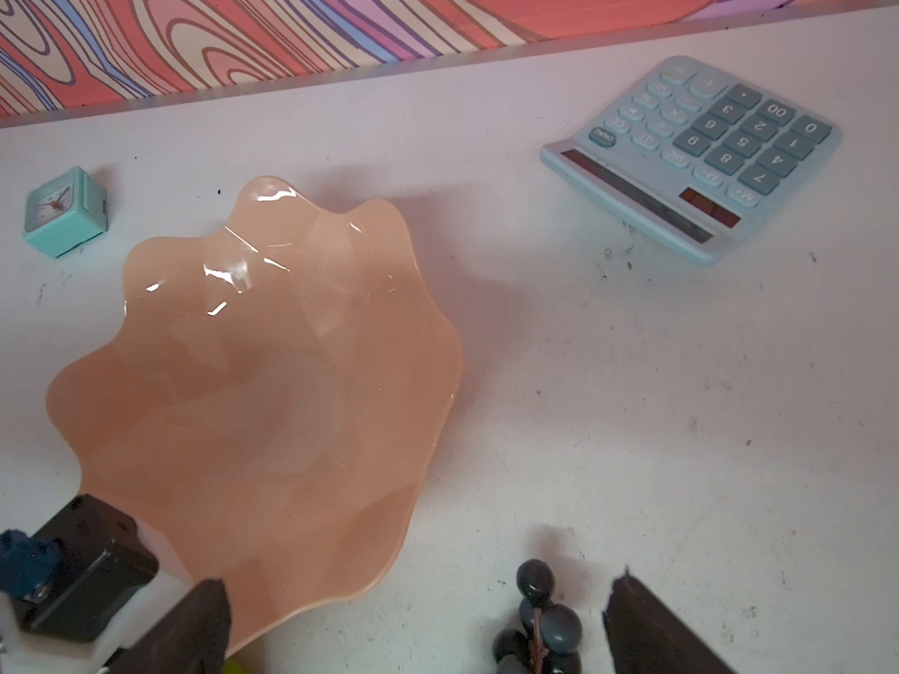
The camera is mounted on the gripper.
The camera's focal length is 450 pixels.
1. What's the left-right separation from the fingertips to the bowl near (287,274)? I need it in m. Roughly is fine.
0.09 meters left
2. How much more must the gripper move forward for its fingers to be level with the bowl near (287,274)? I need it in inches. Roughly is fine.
9 inches
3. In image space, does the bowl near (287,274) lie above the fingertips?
yes
